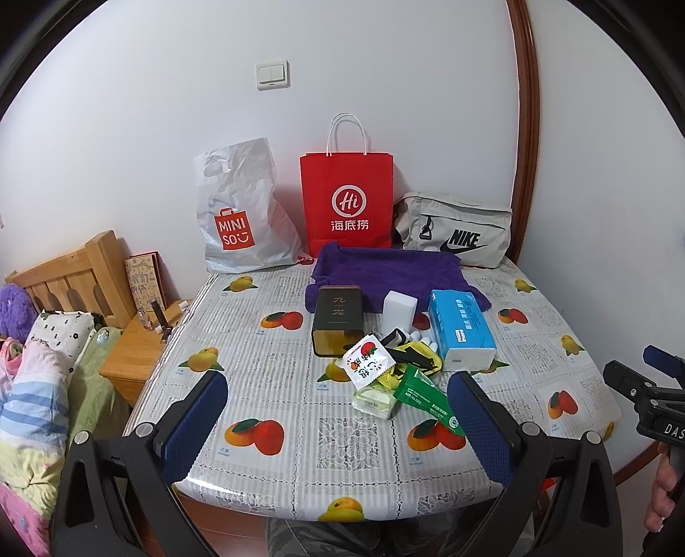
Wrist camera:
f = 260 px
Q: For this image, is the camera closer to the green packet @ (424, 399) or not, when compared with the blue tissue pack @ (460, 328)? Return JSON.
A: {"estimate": true}
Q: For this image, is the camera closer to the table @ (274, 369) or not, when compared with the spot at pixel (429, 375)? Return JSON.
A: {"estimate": false}
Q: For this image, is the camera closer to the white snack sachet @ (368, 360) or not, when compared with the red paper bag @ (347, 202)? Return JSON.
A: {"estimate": true}
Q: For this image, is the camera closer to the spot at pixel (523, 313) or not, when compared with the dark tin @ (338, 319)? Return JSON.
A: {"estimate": false}
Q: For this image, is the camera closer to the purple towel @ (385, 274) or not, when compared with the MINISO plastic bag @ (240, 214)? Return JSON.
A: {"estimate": false}
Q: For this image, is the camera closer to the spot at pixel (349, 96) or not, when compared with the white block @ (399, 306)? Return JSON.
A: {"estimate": false}
